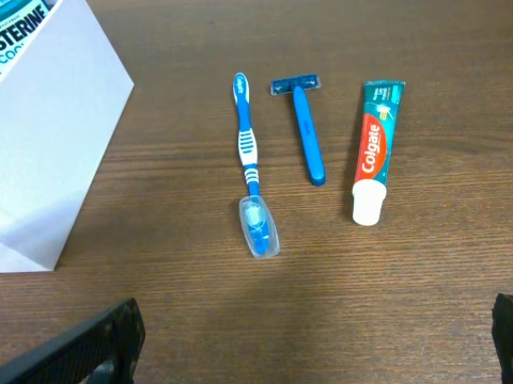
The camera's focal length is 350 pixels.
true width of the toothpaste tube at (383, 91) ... 2 centimetres
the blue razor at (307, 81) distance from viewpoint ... 30 centimetres
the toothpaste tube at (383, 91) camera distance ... 28 centimetres
